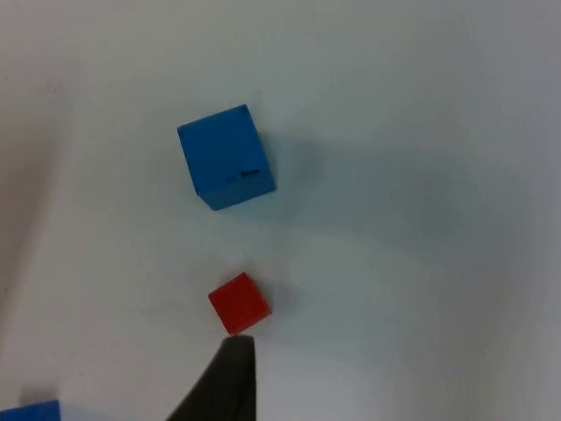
depth of the blue block at 227,157 (centimeters) = 35.4
farther target (the red block at 240,302, the point at 73,136) = point at 73,136
lens-to-point at 384,254 distance (centimeters) = 37.5
camera-to-point at 432,220 distance (centimeters) = 37.8
the point at 420,225 depth estimate (centimeters) = 37.8
depth at the point at 377,128 (centimeters) = 40.2
camera depth of the point at 56,219 (centimeters) = 41.1
